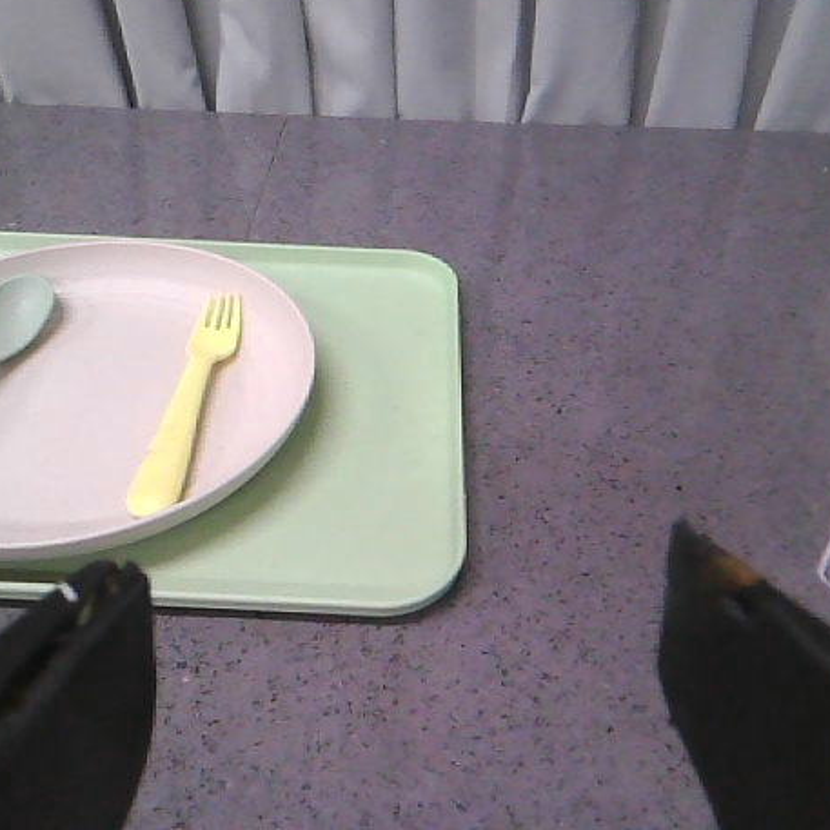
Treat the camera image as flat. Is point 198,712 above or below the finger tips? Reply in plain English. Point 198,712 appears below the finger tips in the camera image.
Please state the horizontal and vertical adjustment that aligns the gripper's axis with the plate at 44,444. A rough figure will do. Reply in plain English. The sideways and vertical offset from the gripper's axis to the plate at 44,444 is 16 centimeters to the left and 11 centimeters down.
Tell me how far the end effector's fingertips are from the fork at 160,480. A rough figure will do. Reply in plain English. Something like 29 centimeters.
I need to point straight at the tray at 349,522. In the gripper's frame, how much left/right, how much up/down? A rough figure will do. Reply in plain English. In the gripper's frame, pointing the fingers straight at the tray at 349,522 calls for a shift of 2 centimeters to the left and 13 centimeters down.
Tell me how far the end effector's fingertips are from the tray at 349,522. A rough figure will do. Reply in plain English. Something like 27 centimeters.
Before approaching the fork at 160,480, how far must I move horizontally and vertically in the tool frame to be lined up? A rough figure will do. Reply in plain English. To line the gripper up with the fork at 160,480 in its own frame, it should move 10 centimeters to the left and 11 centimeters down.
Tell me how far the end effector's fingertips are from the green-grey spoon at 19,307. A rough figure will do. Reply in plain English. Something like 44 centimeters.
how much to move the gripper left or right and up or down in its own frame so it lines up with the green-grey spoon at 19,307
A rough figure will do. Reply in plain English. Shift 21 centimeters to the left and 7 centimeters down.
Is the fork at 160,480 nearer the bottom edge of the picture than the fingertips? No.
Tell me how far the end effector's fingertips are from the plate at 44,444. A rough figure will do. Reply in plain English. Something like 35 centimeters.
